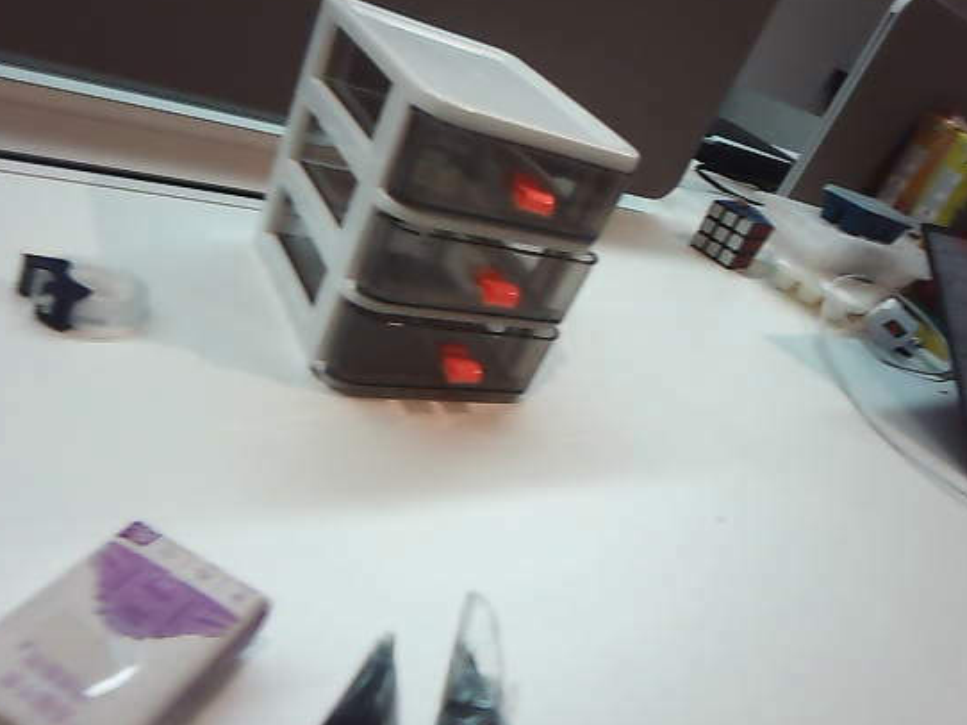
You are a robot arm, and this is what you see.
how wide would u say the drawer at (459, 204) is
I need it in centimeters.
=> 4.0 centimeters
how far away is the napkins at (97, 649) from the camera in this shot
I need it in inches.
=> 8.7 inches
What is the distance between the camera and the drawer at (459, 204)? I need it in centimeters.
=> 39.3 centimeters
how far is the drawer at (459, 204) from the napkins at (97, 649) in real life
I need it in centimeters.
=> 24.6 centimeters
